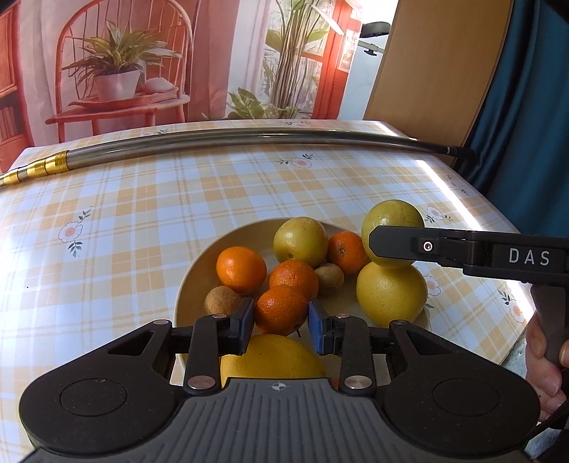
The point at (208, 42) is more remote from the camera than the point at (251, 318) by 427 millimeters.
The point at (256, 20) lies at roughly 541 millimeters from the camera.
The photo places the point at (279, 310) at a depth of 139 millimeters.
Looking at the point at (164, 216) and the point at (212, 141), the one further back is the point at (212, 141).
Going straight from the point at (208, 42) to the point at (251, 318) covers 740 millimeters.
